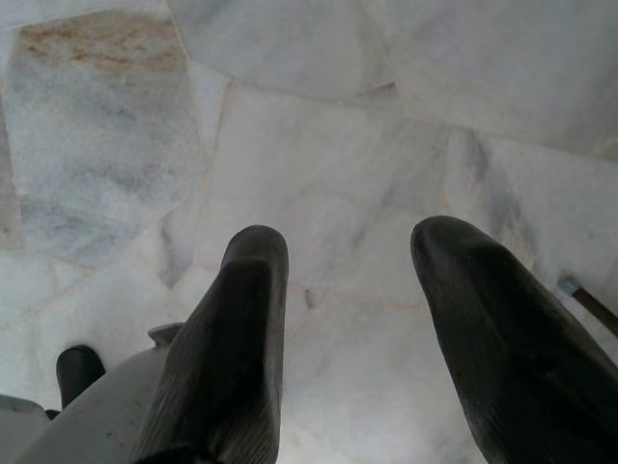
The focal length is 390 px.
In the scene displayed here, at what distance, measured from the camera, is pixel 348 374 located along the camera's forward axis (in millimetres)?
637

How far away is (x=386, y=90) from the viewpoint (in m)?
0.65

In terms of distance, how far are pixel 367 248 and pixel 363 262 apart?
0.02 meters

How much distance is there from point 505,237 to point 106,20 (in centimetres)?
76.0

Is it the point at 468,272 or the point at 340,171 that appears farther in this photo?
the point at 340,171

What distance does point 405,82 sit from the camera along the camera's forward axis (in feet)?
2.15

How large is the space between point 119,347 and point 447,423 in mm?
551

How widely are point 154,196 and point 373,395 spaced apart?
0.48m

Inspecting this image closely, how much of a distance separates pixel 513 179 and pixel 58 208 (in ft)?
2.48

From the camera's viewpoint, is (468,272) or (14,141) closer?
(468,272)

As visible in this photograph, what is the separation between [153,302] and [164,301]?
19 millimetres

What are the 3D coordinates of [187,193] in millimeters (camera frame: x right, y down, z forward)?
(-199, -57, 636)

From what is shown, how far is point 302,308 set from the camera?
0.64 meters

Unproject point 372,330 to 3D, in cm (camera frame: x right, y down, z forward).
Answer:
(10.3, 16.6, 63.8)

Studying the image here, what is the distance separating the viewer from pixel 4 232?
63.0 centimetres

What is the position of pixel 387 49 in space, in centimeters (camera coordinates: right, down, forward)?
(13.3, -30.3, 65.7)

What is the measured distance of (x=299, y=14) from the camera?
654 mm

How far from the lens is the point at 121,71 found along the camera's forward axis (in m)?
0.64

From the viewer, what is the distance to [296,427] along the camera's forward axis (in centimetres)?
63.4

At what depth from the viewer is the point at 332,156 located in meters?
0.65
